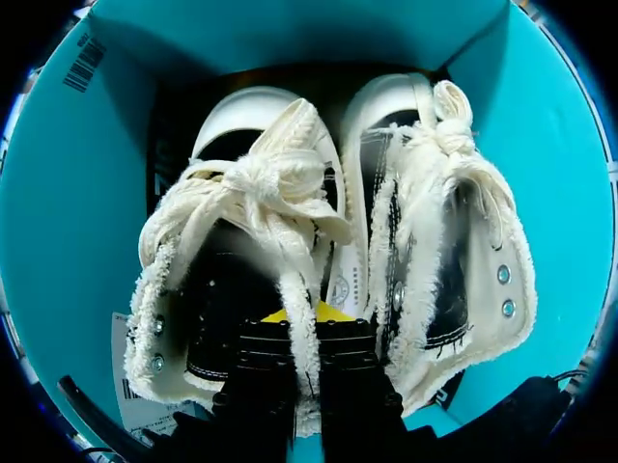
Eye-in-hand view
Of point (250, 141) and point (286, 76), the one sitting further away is point (286, 76).
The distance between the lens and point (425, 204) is 6 centimeters.
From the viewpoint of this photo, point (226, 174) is 7 centimeters away.
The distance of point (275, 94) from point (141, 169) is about 10 centimeters.
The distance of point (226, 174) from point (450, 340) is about 11 centimeters.
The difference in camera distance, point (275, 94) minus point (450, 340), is 3 centimeters.
